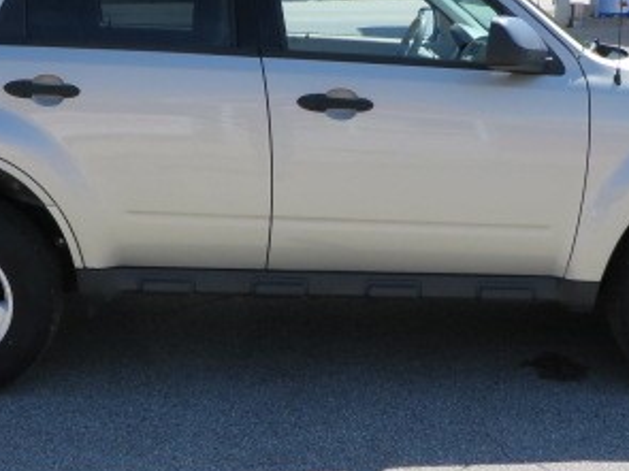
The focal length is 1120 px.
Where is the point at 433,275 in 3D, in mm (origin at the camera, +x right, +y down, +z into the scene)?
(489, 167, 4606)

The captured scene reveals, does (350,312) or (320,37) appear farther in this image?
(350,312)

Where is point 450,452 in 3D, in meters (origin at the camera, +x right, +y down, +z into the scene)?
(0.51, 0.81, 4.16)

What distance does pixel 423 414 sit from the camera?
4489mm

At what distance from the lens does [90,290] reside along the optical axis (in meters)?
4.55

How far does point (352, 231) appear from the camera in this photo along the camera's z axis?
14.8ft

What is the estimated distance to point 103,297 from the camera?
4667mm

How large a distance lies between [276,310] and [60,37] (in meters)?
1.95

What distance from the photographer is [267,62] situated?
172 inches

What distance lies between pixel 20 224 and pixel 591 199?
7.50 feet

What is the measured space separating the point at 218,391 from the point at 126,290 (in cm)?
57

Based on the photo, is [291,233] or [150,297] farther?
[150,297]

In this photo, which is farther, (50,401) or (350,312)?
(350,312)

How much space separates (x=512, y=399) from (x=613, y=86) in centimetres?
133

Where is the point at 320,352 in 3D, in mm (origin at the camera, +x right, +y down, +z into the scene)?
(28, 540, 5132)

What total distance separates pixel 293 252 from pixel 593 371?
58.1 inches

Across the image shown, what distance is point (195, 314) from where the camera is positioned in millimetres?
5637

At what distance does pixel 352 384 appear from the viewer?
4.76 meters

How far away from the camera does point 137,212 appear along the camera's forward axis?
444 centimetres

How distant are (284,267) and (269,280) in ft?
0.27

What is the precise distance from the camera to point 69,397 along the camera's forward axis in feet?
14.9
